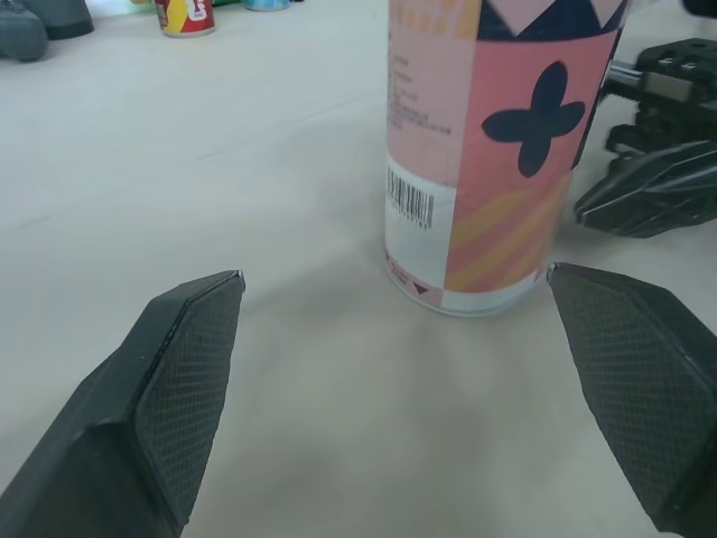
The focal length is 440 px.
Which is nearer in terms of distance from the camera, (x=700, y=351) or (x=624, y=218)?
(x=700, y=351)

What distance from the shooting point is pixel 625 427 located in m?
0.074

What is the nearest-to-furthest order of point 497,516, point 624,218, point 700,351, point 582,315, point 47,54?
point 700,351 < point 582,315 < point 497,516 < point 624,218 < point 47,54

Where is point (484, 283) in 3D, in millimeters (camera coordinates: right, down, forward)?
(43, 5, 154)

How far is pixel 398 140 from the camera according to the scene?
0.460ft

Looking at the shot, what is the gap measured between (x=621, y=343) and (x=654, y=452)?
1.7 cm

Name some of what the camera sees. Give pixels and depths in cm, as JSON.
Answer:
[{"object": "tube", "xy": [493, 145], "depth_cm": 12.3}]

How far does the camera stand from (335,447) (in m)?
0.127

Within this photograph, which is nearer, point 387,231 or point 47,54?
point 387,231

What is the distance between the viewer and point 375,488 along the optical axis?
11.9cm

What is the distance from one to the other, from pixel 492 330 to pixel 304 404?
76 millimetres

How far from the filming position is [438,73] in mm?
116

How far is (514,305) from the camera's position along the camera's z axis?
0.178 metres

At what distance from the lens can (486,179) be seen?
0.426 ft

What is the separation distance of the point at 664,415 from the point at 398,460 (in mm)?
78

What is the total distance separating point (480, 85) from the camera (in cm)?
11.3

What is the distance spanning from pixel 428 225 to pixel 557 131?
0.047m

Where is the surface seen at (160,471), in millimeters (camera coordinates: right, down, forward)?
(-28, 28, 61)
